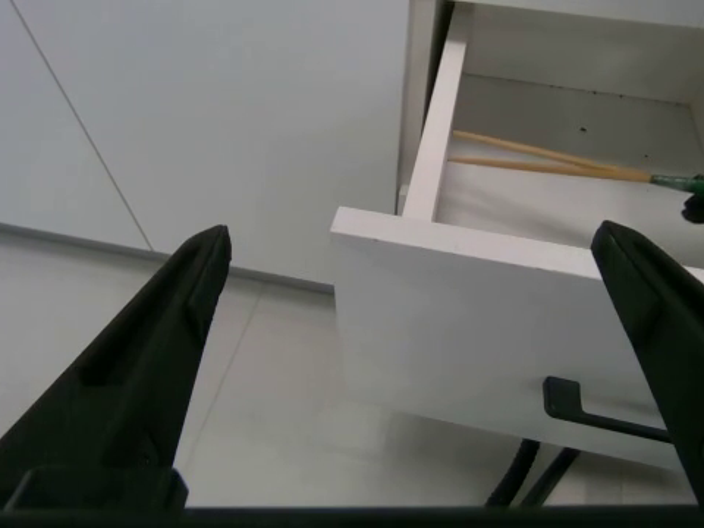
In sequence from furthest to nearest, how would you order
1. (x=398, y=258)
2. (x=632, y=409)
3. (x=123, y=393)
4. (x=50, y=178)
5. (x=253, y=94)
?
(x=50, y=178) > (x=253, y=94) > (x=632, y=409) > (x=398, y=258) > (x=123, y=393)

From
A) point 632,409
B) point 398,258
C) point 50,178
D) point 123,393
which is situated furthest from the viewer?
point 50,178

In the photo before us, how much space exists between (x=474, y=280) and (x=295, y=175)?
359 millimetres

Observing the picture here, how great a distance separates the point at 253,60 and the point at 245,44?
0.016 m

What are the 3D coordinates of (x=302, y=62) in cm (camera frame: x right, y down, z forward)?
(-4.4, -18.3, 43.8)

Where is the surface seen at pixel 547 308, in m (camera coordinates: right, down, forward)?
(0.100, 0.023, 0.238)

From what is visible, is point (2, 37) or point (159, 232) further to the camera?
point (159, 232)

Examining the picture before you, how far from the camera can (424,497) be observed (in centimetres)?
56.8

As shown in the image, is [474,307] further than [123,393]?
Yes

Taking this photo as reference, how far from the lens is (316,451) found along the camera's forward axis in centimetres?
60.3

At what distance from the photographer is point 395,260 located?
0.751ft

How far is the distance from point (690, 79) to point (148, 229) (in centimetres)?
71.5

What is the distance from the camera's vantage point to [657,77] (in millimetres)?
504

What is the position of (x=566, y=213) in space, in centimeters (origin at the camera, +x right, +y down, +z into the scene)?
(20.1, -4.7, 43.6)

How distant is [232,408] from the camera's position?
64.3 cm

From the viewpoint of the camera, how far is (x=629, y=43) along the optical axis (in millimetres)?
491

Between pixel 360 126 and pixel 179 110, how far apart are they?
0.197 m

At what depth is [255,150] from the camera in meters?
0.536

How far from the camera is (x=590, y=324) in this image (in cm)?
24.1

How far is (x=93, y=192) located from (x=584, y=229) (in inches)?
24.57

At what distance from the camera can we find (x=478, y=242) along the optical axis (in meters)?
0.224

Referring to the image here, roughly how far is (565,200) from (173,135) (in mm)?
425

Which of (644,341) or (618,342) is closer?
(644,341)
